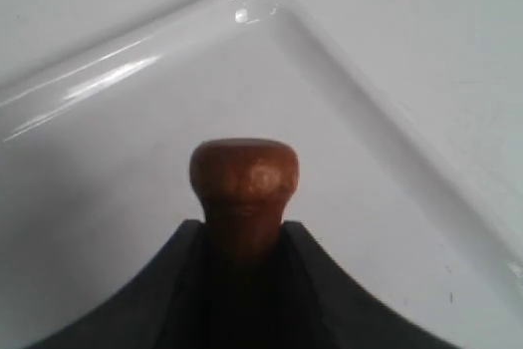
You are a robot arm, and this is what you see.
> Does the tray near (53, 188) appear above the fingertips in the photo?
Yes.
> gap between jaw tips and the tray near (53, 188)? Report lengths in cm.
9.8 centimeters.
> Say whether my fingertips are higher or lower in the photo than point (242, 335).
Higher.
